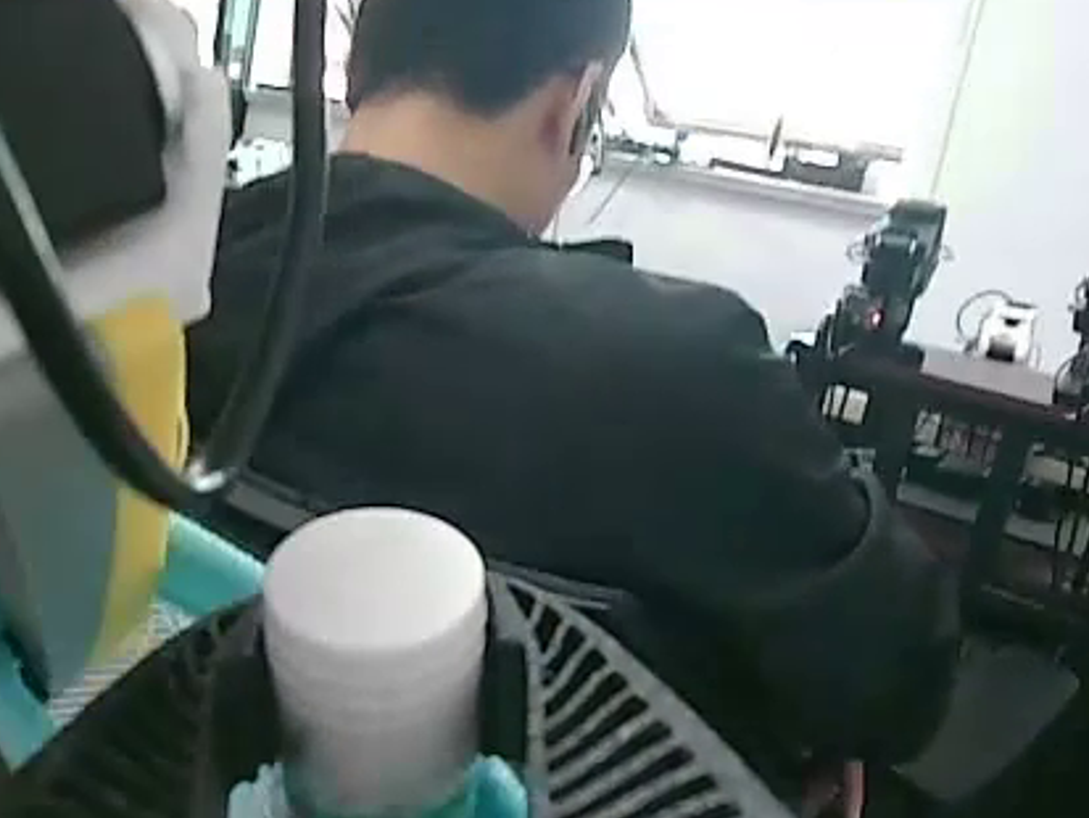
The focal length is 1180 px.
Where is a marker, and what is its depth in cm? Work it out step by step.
Pixel: (378, 618)
Opposite edges: (286, 782), (473, 782)
Span in the image = 473 - 286 = 187 px
True span ≈ 2.0 cm
Depth = focal length * true span / span in the image = 1180 * 2.0 / 187 = 12.6 cm
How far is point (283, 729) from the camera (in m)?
0.120
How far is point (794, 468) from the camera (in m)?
0.616
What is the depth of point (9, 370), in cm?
13.0
